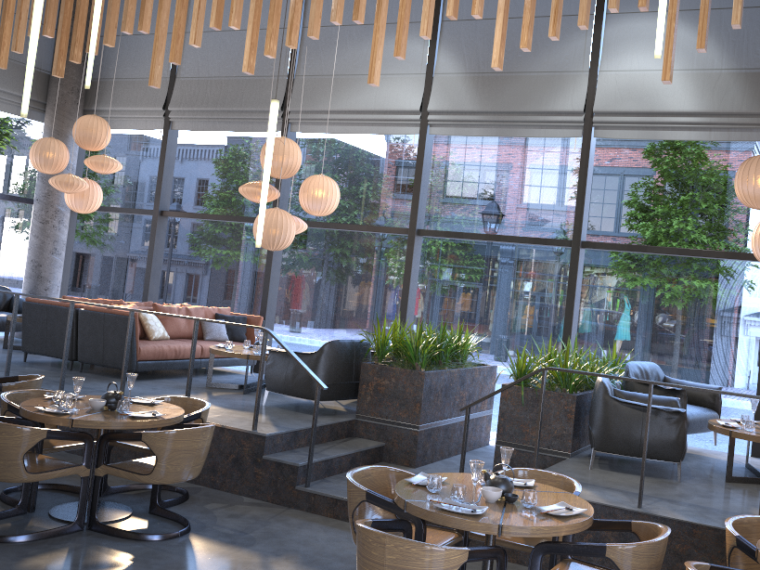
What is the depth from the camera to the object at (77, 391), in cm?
574.0
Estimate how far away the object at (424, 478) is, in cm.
466.8
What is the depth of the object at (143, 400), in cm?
633.9
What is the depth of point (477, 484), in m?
4.26
